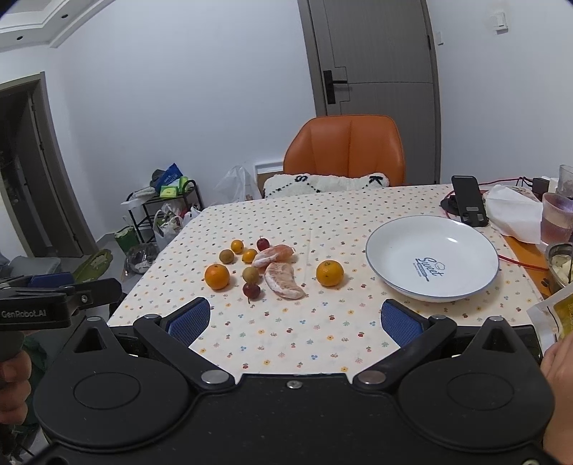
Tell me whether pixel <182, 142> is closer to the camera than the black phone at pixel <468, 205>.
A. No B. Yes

A

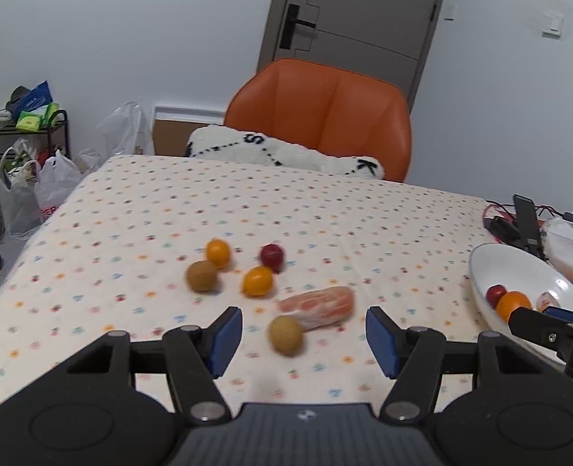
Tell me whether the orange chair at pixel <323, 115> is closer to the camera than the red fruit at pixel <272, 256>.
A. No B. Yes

A

